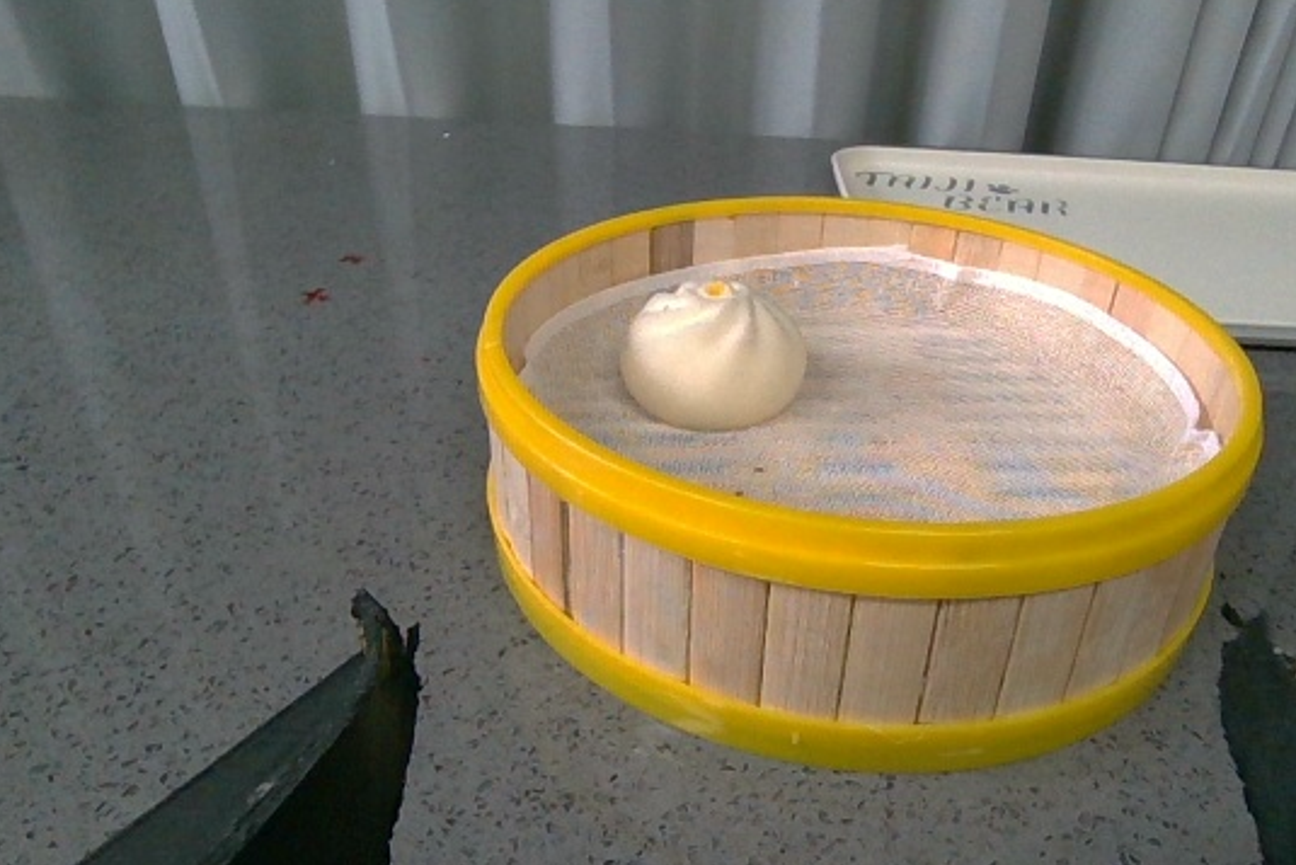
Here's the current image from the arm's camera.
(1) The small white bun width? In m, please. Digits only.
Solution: 0.058
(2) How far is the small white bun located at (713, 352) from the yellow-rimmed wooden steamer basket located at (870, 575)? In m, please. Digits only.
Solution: 0.114
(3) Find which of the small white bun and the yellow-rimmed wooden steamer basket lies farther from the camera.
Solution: small white bun
